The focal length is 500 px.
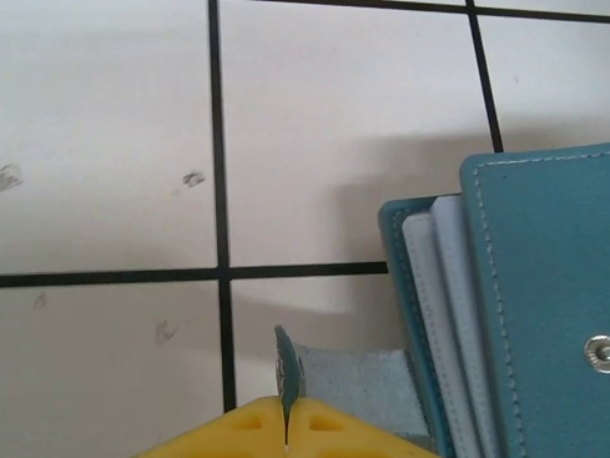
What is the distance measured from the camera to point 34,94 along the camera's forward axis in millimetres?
149

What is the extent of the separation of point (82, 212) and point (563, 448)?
0.457ft

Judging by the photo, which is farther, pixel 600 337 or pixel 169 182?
pixel 169 182

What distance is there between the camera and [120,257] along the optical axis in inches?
5.57

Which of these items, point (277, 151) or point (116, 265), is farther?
point (277, 151)

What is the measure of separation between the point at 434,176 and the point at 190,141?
0.272 feet

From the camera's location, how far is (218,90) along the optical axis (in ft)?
0.536

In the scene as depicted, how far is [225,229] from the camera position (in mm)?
151

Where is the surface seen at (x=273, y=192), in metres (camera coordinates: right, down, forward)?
(-0.010, -0.011, 0.158)

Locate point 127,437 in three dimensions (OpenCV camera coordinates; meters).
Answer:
(-0.048, 0.056, 0.129)

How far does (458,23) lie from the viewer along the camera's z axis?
193mm

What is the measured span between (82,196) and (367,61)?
0.107 metres

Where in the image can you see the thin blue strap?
(351,372)

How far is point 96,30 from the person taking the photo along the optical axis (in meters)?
0.159

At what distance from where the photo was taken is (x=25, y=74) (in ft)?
0.493

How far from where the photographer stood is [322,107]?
6.68 inches

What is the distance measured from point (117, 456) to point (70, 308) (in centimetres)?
4.2

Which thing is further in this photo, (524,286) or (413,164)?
(413,164)
